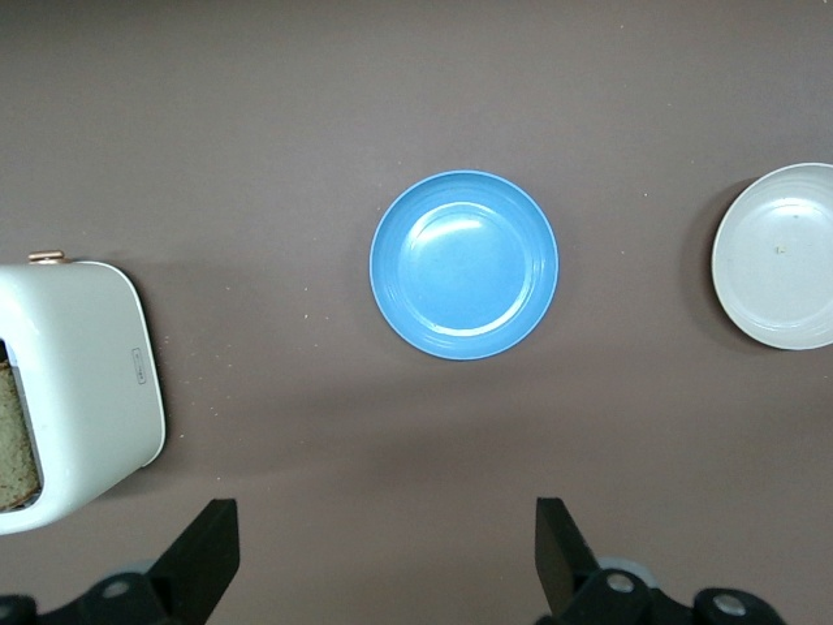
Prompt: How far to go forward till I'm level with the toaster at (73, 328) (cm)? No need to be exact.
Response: approx. 27 cm

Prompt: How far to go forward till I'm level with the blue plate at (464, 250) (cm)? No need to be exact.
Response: approx. 39 cm

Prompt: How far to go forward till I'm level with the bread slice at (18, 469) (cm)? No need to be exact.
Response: approx. 23 cm

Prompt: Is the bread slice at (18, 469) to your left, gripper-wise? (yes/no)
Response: yes

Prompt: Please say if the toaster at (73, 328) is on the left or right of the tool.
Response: left

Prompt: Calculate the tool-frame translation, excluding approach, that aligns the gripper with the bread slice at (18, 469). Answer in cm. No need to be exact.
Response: 31 cm left / 8 cm down

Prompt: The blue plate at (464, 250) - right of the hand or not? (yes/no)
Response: yes

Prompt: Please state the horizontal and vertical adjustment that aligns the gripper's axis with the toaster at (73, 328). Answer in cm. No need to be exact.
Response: 29 cm left / 3 cm up

